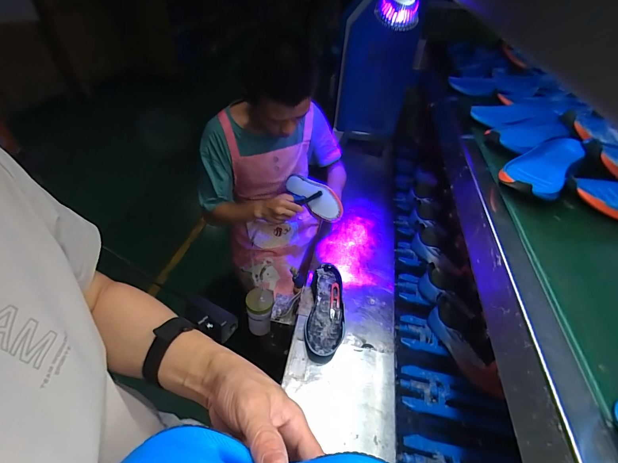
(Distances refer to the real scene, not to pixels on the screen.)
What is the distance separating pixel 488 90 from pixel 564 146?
0.343 metres

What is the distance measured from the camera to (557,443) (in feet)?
0.893

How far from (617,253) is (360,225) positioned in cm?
61.5

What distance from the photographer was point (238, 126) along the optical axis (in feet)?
3.049

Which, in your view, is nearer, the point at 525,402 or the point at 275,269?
the point at 525,402

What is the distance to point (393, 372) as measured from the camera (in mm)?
682

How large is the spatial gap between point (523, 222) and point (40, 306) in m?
0.584

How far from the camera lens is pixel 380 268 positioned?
2.978 ft

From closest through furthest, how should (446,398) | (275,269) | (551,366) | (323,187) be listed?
1. (551,366)
2. (446,398)
3. (323,187)
4. (275,269)

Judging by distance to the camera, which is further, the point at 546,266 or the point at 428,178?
the point at 428,178

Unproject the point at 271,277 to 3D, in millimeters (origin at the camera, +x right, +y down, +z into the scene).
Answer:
(-130, 157, 1060)

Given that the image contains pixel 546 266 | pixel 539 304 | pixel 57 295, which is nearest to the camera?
pixel 57 295

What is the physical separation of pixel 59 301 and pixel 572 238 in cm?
65.1

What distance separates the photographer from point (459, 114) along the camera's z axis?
926 millimetres

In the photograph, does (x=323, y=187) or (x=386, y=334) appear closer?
(x=386, y=334)

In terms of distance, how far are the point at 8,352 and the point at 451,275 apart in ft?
2.847

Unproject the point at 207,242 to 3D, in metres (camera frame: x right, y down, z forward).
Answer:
(-0.738, 0.076, 2.237)

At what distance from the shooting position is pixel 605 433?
0.267 metres

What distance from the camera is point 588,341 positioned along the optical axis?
0.337 m

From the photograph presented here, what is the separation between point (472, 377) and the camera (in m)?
0.715

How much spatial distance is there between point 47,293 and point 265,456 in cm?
19.9

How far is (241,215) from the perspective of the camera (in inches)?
36.20

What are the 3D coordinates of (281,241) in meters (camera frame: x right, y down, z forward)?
(-0.100, 0.035, 1.100)
